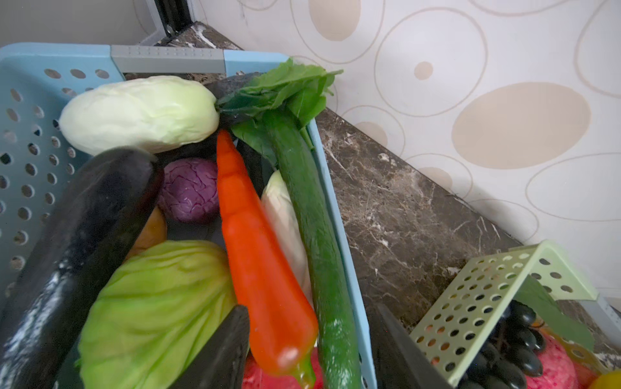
- the orange toy carrot seen at x=255, y=242 lateral offset from jaws: left by 32 millimeters
- the orange toy carrot seen at x=255, y=242 depth value: 140 millimeters
